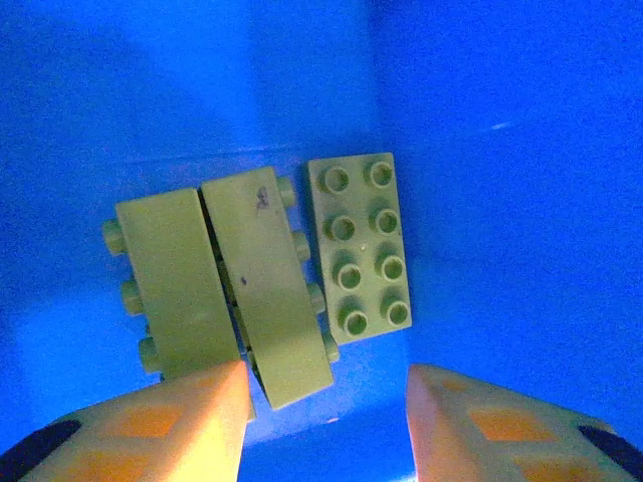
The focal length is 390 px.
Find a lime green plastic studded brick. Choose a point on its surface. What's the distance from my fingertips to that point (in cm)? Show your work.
Where the fingertips would meet: pixel (326, 384), depth ≈ 9.3 cm
Lime green plastic studded brick: pixel (356, 205), depth ≈ 13.3 cm
Ahead = object depth − fingertip depth = 13.3 − 9.3 = 4.0 cm
Right of the fingertips ≈ 1.0 cm
Down from the fingertips ≈ -4.6 cm
Distance = √(ahead² + right² + down²) = √(4.0² + 1.0² + (-4.6)²) = 6.2 cm
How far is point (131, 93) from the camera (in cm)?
11.5
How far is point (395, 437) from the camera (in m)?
0.152
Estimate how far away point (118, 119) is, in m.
0.115
